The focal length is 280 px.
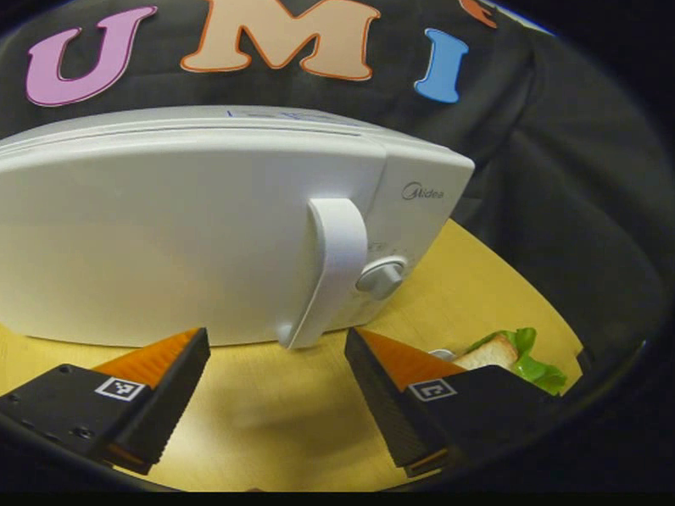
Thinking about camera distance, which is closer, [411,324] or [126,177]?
[126,177]

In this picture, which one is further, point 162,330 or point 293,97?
point 293,97

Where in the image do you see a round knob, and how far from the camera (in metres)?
(381, 278), 0.192 metres

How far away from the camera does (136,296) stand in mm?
137

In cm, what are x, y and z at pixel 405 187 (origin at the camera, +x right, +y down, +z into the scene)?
(3.9, -4.0, 14.5)

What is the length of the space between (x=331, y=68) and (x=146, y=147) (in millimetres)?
477

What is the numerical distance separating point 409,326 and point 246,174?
295 millimetres

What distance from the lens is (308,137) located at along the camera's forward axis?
0.360 feet

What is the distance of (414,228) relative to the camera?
17.6 cm

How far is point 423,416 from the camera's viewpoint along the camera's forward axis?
66 mm

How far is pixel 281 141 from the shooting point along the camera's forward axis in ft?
0.339

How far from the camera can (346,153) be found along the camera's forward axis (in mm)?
117

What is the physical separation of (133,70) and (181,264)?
0.438 metres

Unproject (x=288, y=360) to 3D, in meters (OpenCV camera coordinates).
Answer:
(-0.042, 0.119, 0.240)

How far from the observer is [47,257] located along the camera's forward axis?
0.288 feet

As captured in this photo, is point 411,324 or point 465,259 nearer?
point 411,324

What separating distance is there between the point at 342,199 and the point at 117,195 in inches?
4.27

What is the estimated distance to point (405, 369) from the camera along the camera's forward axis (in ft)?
0.336
